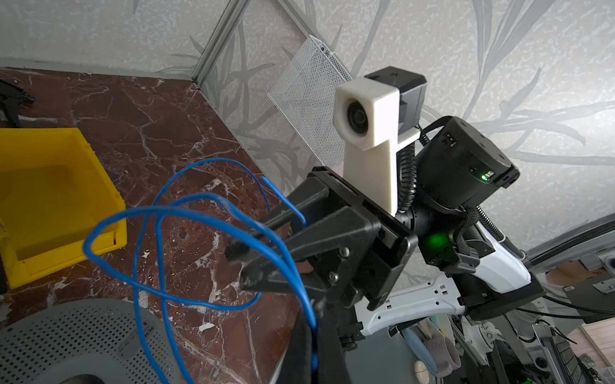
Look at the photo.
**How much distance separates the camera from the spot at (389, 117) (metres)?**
roughly 0.127 m

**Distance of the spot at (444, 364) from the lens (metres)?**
roughly 0.778 m

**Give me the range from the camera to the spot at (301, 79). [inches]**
roughly 26.2 in

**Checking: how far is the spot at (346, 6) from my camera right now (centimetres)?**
roughly 60.4 cm

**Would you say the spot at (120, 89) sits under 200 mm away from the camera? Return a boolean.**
false

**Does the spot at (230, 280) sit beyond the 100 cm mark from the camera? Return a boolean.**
false

